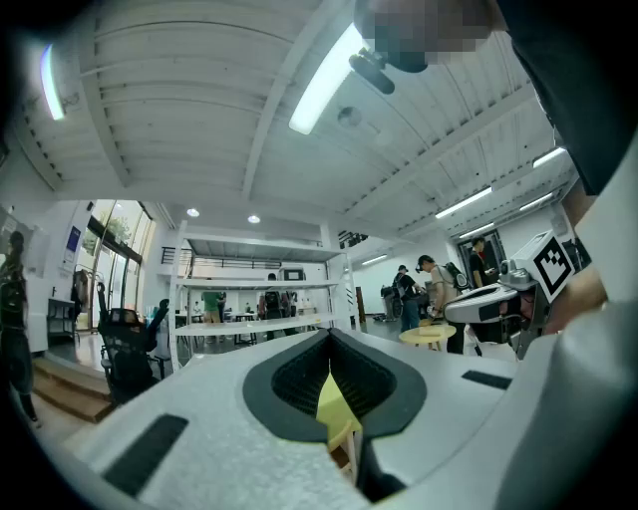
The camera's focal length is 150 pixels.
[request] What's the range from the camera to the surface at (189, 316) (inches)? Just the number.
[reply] 50.7
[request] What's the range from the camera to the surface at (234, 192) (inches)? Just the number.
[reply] 78.1
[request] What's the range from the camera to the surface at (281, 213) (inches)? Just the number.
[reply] 94.2
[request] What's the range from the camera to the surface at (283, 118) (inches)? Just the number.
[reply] 45.4
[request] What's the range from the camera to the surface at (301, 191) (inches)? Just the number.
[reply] 91.3
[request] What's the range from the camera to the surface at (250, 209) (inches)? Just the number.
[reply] 83.6
